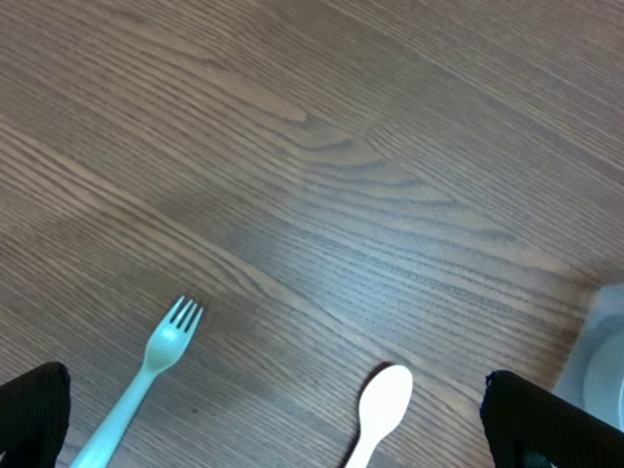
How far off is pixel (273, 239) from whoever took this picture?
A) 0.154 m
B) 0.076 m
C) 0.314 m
C)
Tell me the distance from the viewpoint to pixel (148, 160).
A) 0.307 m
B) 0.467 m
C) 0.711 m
A)
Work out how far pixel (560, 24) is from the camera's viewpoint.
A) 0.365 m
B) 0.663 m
A)
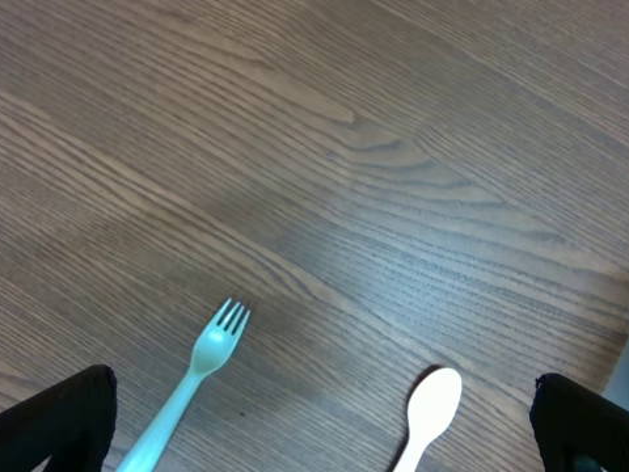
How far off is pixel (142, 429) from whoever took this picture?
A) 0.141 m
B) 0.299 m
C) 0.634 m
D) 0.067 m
B)
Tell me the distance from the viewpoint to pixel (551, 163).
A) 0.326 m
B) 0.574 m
A)
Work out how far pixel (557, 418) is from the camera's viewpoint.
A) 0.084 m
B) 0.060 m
A)
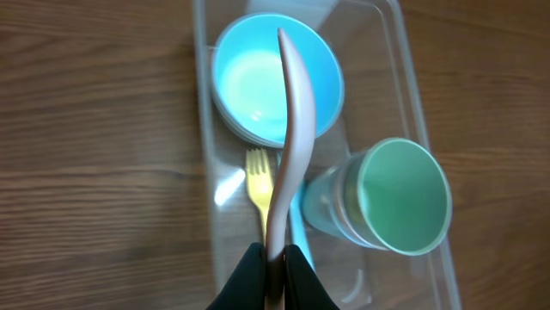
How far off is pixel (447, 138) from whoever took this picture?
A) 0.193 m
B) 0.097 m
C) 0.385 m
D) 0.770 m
C)
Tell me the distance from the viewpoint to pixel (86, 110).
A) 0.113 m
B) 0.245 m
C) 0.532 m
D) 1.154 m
B)
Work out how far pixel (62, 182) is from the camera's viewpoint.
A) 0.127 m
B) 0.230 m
B)
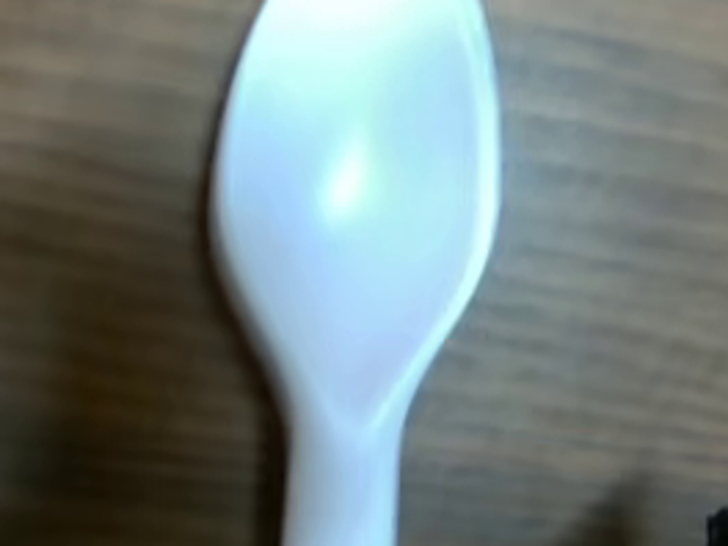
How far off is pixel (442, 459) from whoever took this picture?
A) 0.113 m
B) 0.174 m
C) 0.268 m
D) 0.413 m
A)
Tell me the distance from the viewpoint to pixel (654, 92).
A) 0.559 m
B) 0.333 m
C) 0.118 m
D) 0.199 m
C)
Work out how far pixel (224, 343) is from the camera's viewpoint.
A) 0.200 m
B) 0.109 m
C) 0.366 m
B)
